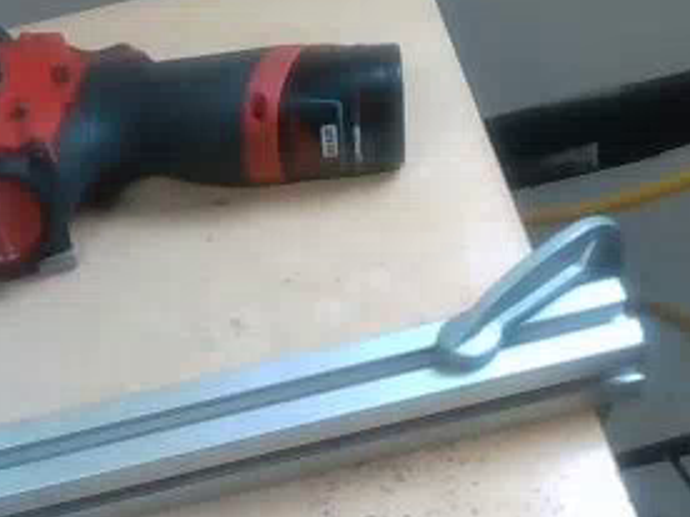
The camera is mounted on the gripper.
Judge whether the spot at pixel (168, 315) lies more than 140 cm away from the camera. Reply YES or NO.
NO
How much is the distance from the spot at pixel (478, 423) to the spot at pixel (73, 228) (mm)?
191 mm
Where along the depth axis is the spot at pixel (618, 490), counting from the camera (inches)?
19.3 in
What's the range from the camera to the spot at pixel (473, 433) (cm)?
50.9 cm
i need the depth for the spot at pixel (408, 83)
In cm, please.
63.7 cm
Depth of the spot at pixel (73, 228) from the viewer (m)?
0.601 m
